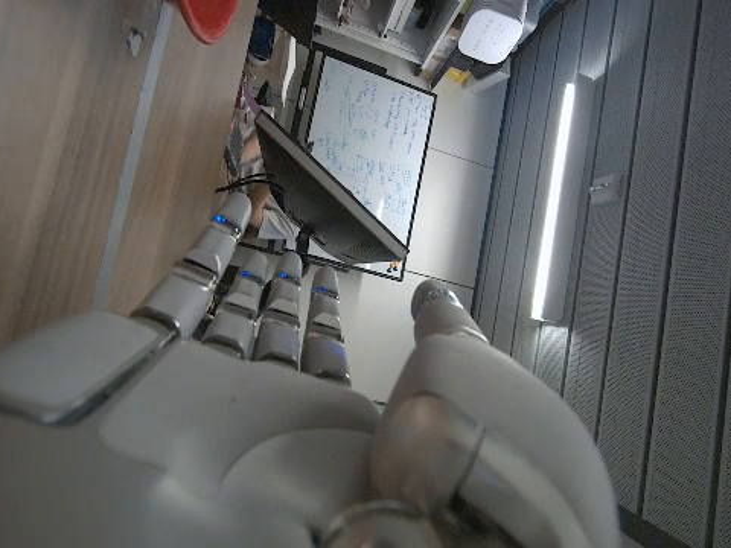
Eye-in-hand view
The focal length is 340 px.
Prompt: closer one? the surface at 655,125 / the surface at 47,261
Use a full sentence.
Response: In the comparison between the surface at 655,125 and the surface at 47,261, the closer to the camera is the surface at 47,261.

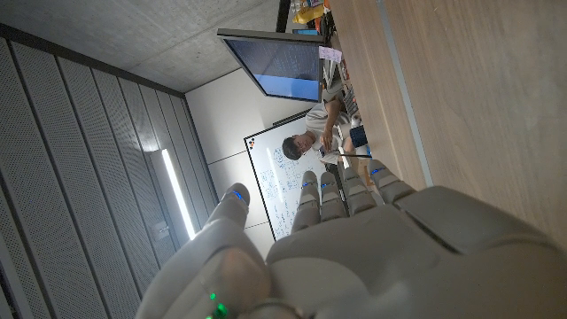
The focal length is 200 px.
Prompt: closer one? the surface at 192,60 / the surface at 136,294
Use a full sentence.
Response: In the comparison between the surface at 192,60 and the surface at 136,294, the closer to the camera is the surface at 136,294.

